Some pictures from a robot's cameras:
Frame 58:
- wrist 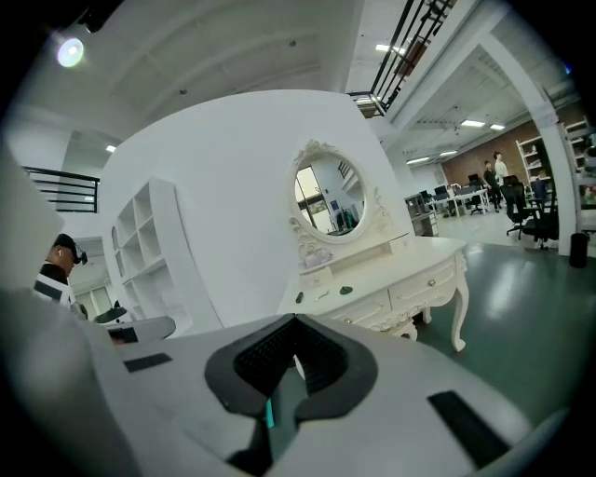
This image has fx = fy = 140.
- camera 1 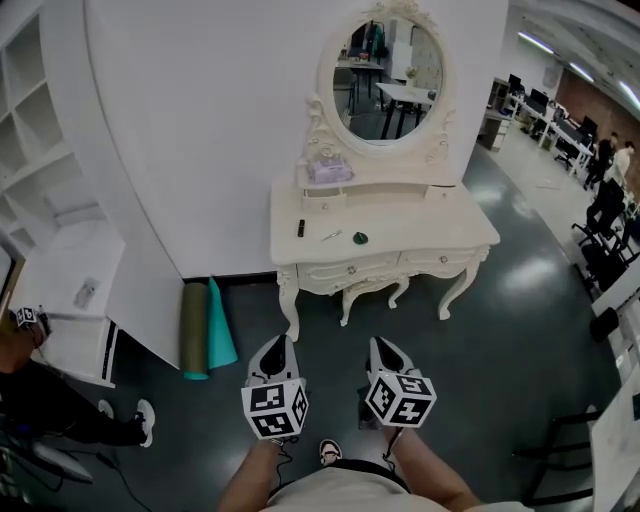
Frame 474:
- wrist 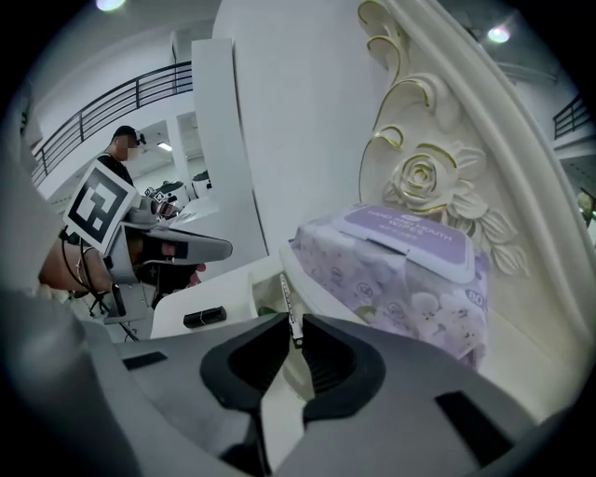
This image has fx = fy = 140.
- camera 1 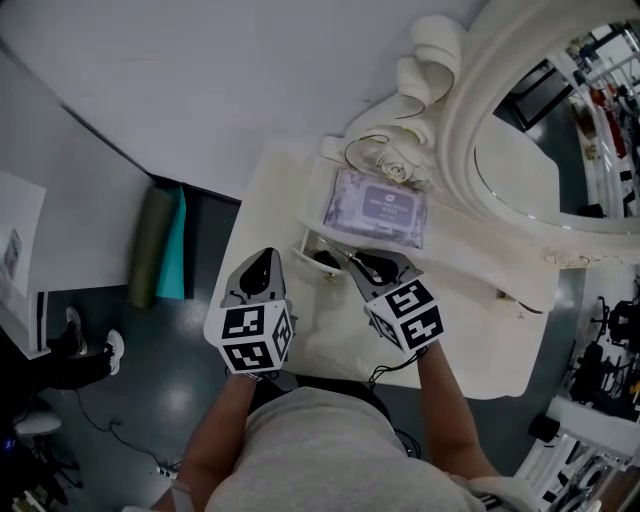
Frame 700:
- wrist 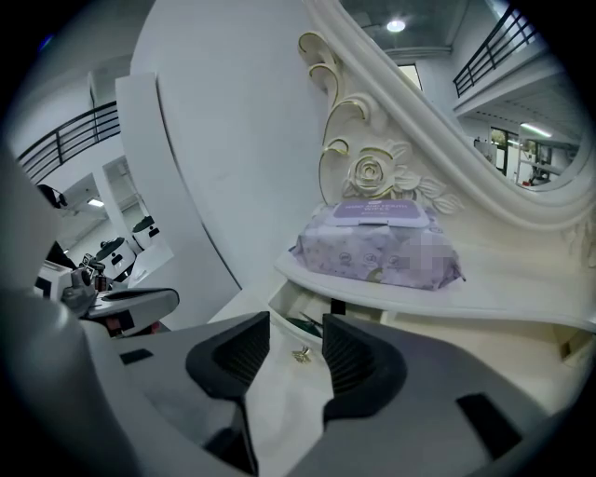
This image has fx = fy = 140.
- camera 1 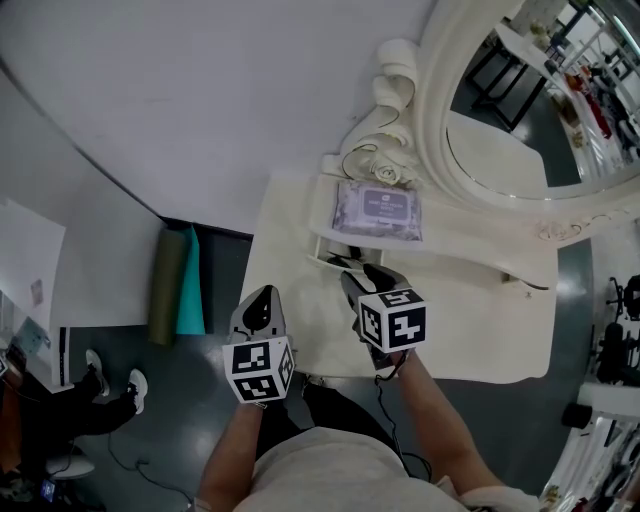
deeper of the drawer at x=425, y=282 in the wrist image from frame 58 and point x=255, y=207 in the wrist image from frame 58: Point x=255, y=207 in the wrist image from frame 58.
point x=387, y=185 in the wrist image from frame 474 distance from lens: 0.142 m.
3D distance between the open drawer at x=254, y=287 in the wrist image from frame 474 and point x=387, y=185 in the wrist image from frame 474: 0.203 m.
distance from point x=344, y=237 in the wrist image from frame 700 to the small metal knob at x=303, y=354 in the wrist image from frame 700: 0.132 m.
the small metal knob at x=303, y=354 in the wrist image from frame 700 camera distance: 0.131 m.
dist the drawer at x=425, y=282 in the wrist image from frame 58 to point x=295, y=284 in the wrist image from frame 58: 0.699 m.
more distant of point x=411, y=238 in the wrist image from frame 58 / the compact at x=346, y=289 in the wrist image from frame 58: Point x=411, y=238 in the wrist image from frame 58.
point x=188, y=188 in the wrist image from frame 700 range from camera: 0.658 m.
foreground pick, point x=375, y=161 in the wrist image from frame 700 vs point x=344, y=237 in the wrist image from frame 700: Point x=344, y=237 in the wrist image from frame 700.
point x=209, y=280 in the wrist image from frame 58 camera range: 0.999 m.
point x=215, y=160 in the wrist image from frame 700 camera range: 0.398 m.
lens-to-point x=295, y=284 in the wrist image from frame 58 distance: 0.884 m.
